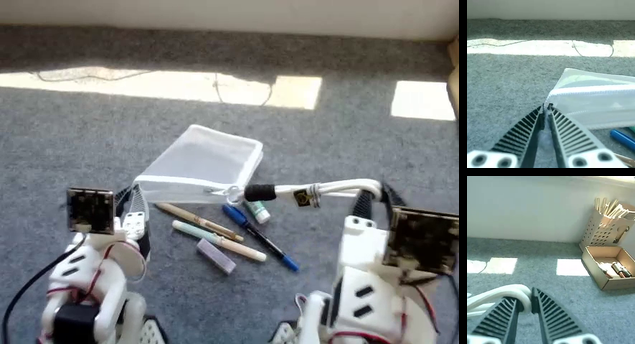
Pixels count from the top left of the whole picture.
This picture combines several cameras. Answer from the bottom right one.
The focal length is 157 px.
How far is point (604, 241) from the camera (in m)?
0.574
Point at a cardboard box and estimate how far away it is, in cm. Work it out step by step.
Pixel: (614, 267)
Edge pixels: (593, 246), (629, 287)
Size in pixels = √((629 - 593)² + (287 - 246)²) = 55 px
Real size ≈ 17.5 cm
Depth = focal length · real size / size in pixels = 157 · 17.5 / 55 = 50.0 cm
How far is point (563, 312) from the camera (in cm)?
9.6
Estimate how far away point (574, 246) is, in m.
0.622
